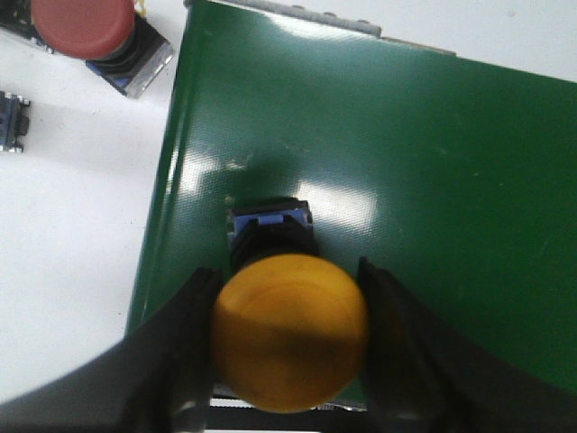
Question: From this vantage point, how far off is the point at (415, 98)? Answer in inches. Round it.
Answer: 7

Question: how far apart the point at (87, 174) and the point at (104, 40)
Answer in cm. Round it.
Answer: 10

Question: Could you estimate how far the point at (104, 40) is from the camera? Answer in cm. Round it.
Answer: 17

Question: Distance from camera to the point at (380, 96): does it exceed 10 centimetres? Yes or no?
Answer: Yes

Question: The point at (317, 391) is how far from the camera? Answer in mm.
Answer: 103

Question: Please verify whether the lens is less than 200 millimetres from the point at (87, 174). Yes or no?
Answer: No

